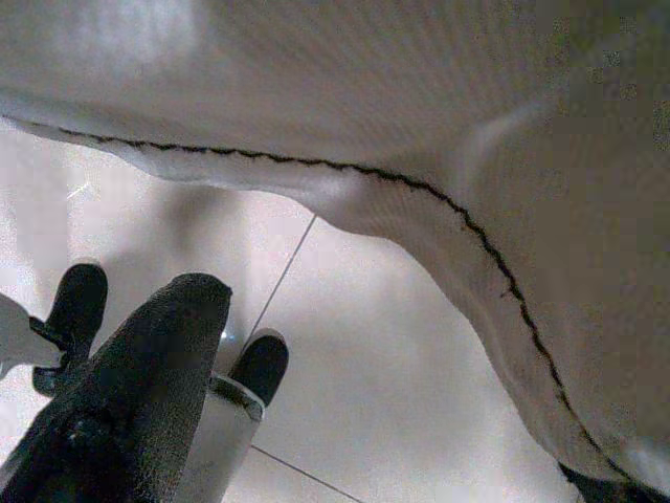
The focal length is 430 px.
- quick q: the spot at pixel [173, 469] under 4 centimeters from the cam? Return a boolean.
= false
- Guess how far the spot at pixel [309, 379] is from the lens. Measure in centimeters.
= 61.2
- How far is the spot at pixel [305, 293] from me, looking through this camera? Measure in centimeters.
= 62.7
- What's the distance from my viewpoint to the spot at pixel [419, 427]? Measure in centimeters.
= 60.9
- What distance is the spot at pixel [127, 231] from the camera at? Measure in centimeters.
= 62.5
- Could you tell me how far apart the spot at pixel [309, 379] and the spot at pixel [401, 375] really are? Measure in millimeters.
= 135
